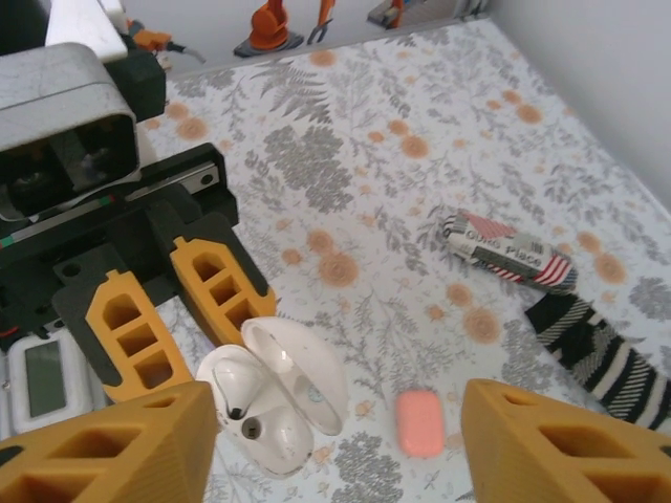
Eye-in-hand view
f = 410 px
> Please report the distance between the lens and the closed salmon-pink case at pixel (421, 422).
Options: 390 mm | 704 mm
390 mm
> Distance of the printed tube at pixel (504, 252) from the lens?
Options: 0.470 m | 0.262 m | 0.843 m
0.470 m
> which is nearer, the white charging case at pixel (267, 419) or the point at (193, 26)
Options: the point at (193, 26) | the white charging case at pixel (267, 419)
the white charging case at pixel (267, 419)
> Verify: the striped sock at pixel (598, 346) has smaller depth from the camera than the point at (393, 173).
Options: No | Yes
Yes
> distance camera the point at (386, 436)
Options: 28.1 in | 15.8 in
15.8 in
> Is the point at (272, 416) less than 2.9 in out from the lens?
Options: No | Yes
No
